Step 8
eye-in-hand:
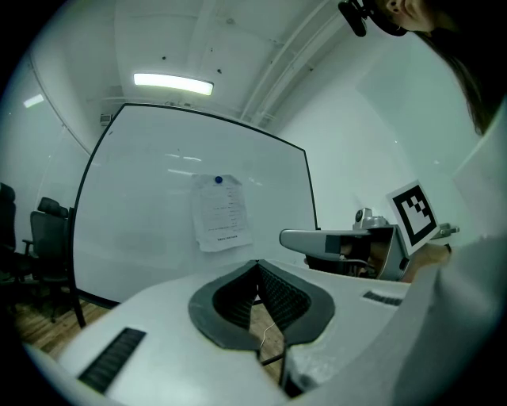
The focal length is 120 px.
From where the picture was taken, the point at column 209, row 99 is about one thousand nine hundred eighteen millimetres away.
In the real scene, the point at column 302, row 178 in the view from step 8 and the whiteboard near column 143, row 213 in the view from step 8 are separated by eight hundred twenty-seven millimetres, point to point.
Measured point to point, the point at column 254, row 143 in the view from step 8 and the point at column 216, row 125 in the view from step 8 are two hundred twenty-eight millimetres apart.
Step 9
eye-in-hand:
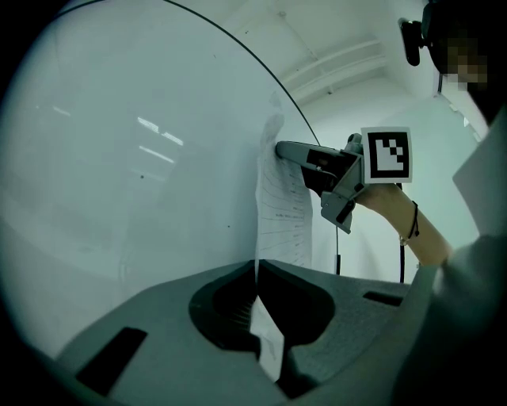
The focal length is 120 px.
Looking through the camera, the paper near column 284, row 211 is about one hundred eighty-one millimetres away.
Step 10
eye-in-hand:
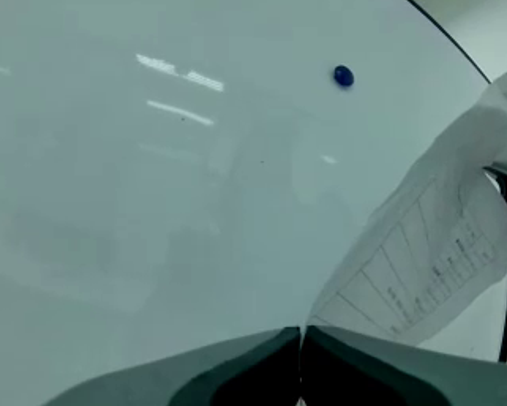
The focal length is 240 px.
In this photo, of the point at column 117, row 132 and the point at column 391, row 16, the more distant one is the point at column 391, row 16.
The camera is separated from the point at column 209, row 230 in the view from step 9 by ninety-six millimetres.
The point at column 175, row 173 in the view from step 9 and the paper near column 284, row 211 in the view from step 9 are one hundred fifty-two millimetres apart.
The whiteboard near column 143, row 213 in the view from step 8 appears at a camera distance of three hundred thirty-one millimetres.
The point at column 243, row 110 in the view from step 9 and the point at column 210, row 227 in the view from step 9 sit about one hundred seventy-six millimetres from each other.
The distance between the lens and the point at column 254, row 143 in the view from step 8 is six hundred twenty-two millimetres.
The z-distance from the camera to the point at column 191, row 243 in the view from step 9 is eighty-three millimetres.
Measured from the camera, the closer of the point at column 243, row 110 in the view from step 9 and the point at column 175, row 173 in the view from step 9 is the point at column 175, row 173 in the view from step 9.
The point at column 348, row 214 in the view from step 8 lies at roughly eight hundred ninety-five millimetres from the camera.
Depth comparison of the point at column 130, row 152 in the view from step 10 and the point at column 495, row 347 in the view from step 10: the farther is the point at column 495, row 347 in the view from step 10.
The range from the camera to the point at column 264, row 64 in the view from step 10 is two hundred forty-one millimetres.
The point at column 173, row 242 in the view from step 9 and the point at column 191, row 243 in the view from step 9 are thirteen millimetres apart.
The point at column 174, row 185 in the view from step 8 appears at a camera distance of four hundred one millimetres.
